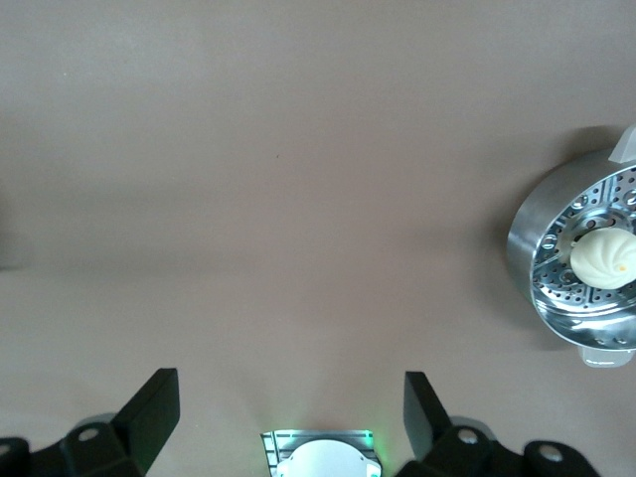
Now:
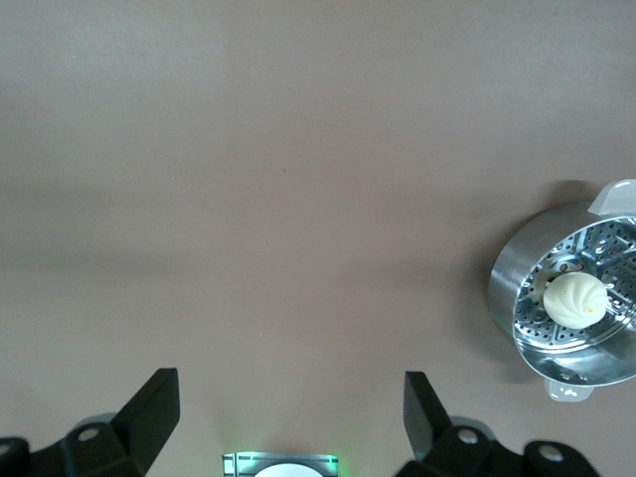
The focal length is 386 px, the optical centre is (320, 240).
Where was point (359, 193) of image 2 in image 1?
[356, 170]
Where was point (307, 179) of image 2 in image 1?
[301, 162]
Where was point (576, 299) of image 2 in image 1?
[606, 258]
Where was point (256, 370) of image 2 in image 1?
[281, 353]
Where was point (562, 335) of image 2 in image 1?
[598, 296]
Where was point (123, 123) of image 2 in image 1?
[120, 131]
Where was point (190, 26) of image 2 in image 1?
[164, 25]
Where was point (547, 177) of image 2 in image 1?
[561, 127]
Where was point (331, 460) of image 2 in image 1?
[367, 435]
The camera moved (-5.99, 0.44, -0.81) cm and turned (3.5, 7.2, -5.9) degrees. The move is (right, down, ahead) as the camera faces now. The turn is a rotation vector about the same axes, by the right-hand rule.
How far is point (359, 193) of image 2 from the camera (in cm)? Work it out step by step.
In image 1: (356, 170)
Lens distortion: small
Without the rotation = (356, 170) rotated by (-3.5, -7.2, 5.9) degrees = (313, 196)
Shift in x = 313 - 359 = -46 px
Pixels from centre = 313 - 320 = -7 px
Depth = (focal length * move right - pixels from centre * move ahead) / shift = (386 * (-5.99) - (-7) * (-0.81)) / (-46) = (-2312.14 - 5.67) / (-46) = -2317.81 / (-46) = 50.4 cm
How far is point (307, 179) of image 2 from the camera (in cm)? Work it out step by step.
In image 1: (301, 162)
Lens distortion: small
Without the rotation = (301, 162) rotated by (-3.5, -7.2, 5.9) degrees = (259, 181)
Shift in x = 259 - 307 = -48 px
Pixels from centre = 259 - 320 = -61 px
Depth = (focal length * move right - pixels from centre * move ahead) / shift = (386 * (-5.99) - (-61) * (-0.81)) / (-48) = (-2312.14 - 49.41) / (-48) = -2361.55 / (-48) = 49.2 cm
